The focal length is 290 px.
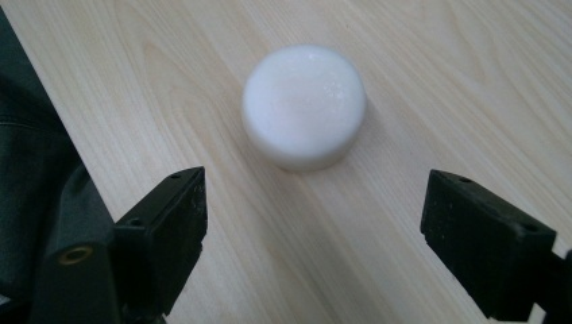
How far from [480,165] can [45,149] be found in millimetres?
354

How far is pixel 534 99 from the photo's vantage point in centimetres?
18.6

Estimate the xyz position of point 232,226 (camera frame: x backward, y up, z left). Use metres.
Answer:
(-0.170, -0.037, 0.031)

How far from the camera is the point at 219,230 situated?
169 mm

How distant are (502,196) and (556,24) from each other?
12.6 centimetres

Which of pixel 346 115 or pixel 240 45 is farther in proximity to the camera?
pixel 240 45

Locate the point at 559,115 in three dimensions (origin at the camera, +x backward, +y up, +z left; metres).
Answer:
(-0.183, 0.029, -0.172)

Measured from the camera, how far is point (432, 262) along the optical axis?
0.166 metres

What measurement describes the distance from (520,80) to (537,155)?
0.050m

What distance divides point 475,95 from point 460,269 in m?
0.149

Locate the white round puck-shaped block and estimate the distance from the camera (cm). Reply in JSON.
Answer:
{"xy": [304, 104], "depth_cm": 14.5}

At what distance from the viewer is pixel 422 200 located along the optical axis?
6.80 inches

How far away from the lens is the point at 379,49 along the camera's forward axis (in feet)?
0.632

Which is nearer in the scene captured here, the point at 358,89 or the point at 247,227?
the point at 358,89

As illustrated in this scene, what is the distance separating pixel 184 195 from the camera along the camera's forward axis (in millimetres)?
80

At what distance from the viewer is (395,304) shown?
6.34 inches

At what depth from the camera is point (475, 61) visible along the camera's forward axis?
0.626 ft

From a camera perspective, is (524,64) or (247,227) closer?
(247,227)
